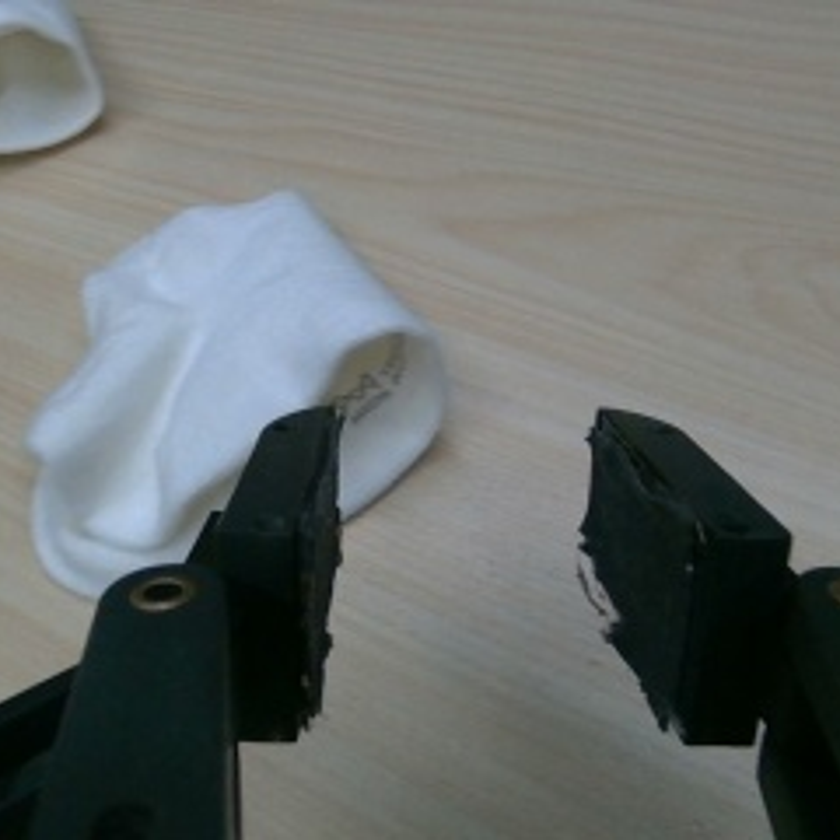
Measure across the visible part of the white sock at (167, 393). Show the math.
Physical span ~ 8.5 cm
Edge pixels: (29, 437), (413, 317)
Apparent span = sqrt((413 - 29)**2 + (437 - 317)**2) = 402 px
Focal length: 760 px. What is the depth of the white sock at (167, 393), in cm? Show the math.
Distance from the camera = focal length * physical span / apparent span = 760 * 8.5 / 402 = 16.1 cm
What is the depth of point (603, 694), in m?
0.132
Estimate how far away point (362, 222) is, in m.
0.210
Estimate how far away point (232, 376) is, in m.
0.153
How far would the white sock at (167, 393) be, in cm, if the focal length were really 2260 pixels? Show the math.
Distance from the camera = focal length * physical span / apparent span = 2260 * 8.5 / 402 = 47.8 cm
